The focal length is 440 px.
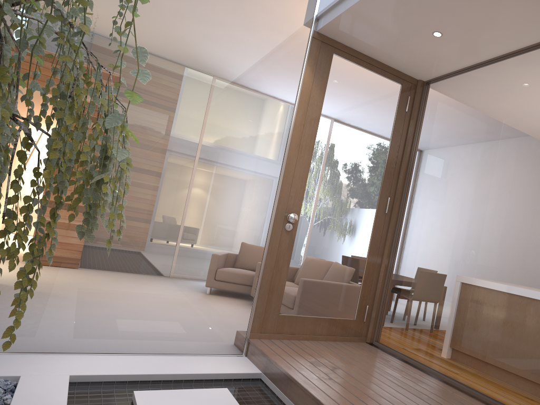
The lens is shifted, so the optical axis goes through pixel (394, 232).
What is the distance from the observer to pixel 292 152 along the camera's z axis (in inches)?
138

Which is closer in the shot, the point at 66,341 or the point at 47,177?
the point at 47,177

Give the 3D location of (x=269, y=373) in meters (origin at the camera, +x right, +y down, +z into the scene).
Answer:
(-0.82, 0.95, 2.99)

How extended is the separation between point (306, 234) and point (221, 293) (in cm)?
78

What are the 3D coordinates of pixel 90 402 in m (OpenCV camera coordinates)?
(-1.55, 0.88, 2.29)

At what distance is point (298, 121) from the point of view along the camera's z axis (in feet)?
11.5

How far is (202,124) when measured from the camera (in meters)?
3.11

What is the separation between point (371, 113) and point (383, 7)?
1.01 m

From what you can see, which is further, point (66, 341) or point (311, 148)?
point (311, 148)

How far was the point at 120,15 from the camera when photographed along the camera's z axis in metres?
1.24

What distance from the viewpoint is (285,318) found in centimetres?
357

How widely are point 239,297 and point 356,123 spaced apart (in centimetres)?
171

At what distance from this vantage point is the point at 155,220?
9.81 feet

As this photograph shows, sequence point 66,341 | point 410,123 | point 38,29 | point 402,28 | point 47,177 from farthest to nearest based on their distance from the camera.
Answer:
point 410,123 > point 402,28 > point 66,341 > point 38,29 > point 47,177

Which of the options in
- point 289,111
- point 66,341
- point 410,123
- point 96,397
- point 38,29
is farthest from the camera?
point 410,123

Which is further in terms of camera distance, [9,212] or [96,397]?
[96,397]

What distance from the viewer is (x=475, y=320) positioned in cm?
310

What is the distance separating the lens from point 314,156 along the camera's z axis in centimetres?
362

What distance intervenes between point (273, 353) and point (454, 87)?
101 inches

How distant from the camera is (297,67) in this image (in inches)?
137

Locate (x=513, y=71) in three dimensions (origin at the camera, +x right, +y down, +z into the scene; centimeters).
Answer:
(85, -118, 326)

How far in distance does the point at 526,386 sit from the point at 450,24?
2.45 metres

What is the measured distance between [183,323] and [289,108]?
69.3 inches
